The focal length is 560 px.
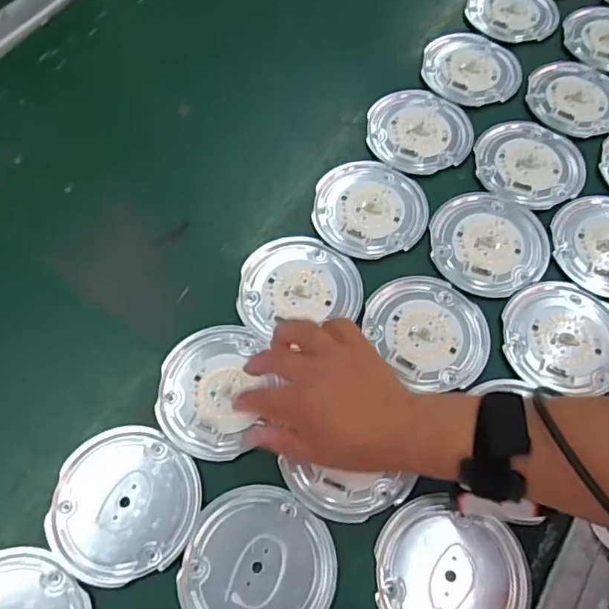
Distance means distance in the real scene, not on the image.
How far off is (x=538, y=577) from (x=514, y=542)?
0.091 ft

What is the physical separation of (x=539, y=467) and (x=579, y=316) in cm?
21.9

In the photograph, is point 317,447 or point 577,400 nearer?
point 577,400

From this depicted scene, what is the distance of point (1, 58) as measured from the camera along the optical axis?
0.600 meters

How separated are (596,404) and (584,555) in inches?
6.03

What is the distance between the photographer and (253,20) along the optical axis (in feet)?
2.485

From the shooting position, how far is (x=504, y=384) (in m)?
0.445

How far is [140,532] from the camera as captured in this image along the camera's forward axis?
39.8cm

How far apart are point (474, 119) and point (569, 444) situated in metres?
0.389

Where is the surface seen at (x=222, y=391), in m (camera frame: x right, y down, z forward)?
(-0.064, 0.068, 0.442)

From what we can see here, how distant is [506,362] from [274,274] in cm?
20.8

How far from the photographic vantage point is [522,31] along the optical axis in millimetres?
638

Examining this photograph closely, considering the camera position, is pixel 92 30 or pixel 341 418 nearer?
pixel 341 418

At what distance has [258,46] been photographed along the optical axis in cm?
77.5

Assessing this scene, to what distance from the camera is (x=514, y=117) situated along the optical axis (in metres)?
0.576

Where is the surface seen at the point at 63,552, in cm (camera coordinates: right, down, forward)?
(-16.7, 17.2, 39.1)

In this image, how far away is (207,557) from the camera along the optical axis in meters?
0.392

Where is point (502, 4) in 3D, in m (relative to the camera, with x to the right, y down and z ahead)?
(0.227, -0.344, 0.644)

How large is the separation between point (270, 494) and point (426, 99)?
1.311 ft

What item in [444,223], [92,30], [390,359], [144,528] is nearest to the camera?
[144,528]

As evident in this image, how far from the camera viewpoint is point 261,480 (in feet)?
1.366

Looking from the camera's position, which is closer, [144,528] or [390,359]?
[144,528]

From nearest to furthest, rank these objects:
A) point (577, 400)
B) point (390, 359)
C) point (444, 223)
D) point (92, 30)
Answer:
point (577, 400), point (390, 359), point (444, 223), point (92, 30)
